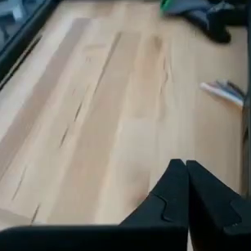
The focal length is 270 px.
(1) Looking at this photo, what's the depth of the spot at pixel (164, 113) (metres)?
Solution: About 0.314 metres.
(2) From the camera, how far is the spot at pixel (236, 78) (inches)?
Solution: About 13.2 inches.
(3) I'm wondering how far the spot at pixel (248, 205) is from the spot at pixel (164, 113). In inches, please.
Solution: About 10.0 inches.
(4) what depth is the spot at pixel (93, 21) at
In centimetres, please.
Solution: About 49.0 centimetres.
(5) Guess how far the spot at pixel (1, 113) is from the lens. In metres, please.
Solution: About 0.356 metres.
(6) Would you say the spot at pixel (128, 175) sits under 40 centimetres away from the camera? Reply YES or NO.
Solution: YES.
